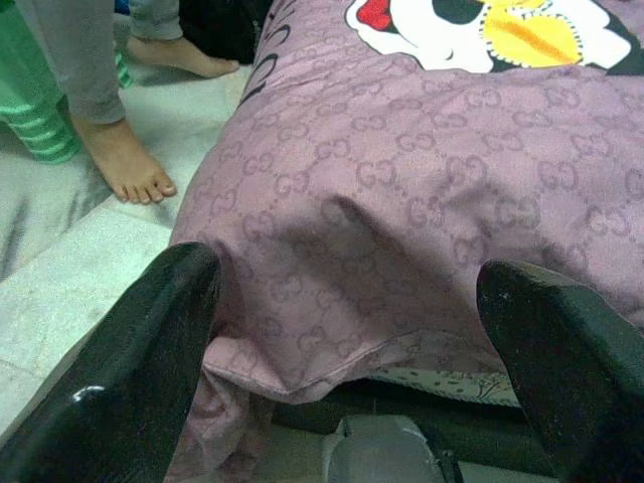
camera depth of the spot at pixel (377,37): 28.2 cm
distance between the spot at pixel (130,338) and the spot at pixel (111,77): 77.3 cm
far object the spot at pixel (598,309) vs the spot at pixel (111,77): The spot at pixel (111,77)
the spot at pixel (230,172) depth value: 20.2 cm
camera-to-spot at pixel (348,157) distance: 17.8 cm
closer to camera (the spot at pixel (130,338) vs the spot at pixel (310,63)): The spot at pixel (130,338)
